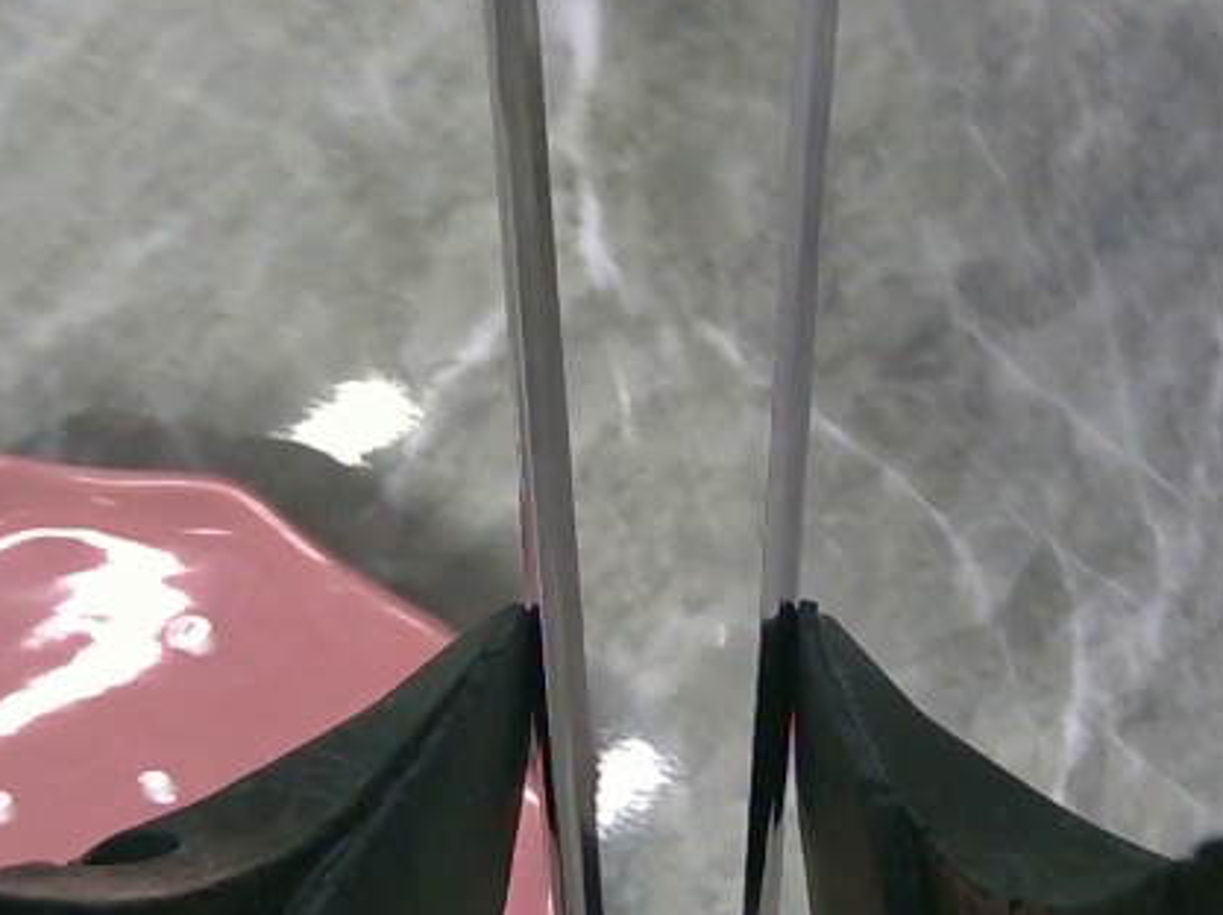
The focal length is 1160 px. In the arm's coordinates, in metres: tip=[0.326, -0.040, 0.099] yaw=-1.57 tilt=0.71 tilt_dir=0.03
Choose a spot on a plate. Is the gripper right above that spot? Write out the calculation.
Plate: pixel (36, 649)
Spot straight below the gripper: (692, 511)
Error right in the image ≈ -0.135 m
Error up in the image ≈ -0.027 m
Image right, in the arm's axes = (cos(yaw), sin(yaw)) = (cos(-1.57), sin(-1.57)) = (0.001, -1.000)
Image up, in the arm's axes = (-sin(yaw), cos(yaw)) = (1.000, 0.001)
Move = error right * image right + error up * image up = -0.135 * (0.001, -1.000) + (-0.027) * (1.000, 0.001) = (-0.027, 0.135) m
New position = tip + move = (0.326, -0.040) + (-0.027, 0.135) = (0.299, 0.095) m
Length of the move = sqrt((-0.027)^2 + 0.135^2) = 0.138 m
Lined up (within 0.02 m)? 0.138 >= 0.02, so no
